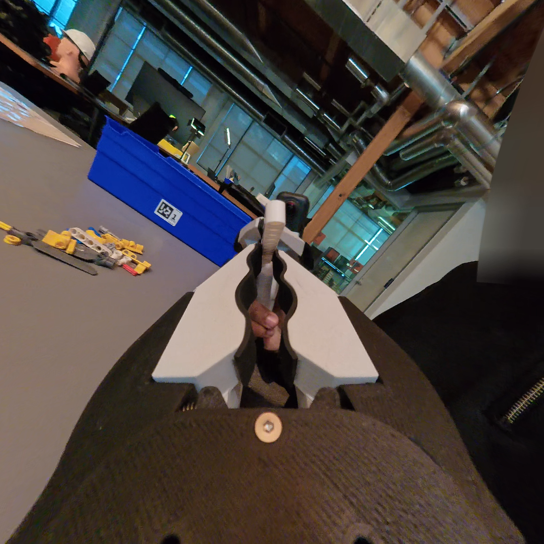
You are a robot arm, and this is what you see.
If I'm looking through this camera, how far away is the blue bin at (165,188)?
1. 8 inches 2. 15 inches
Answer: 2. 15 inches
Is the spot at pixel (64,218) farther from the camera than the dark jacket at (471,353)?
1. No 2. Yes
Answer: 2. Yes
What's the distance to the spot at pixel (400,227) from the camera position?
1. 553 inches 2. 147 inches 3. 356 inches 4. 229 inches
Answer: 2. 147 inches
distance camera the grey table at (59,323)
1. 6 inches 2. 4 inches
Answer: 1. 6 inches
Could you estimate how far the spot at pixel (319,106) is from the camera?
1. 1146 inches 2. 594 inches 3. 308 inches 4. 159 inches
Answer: 4. 159 inches
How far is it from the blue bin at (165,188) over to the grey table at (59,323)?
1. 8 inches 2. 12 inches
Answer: 2. 12 inches
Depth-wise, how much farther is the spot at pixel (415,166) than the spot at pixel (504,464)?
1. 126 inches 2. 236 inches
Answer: 1. 126 inches
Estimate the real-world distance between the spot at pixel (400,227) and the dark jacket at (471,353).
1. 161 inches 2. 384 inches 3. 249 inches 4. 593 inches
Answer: 1. 161 inches
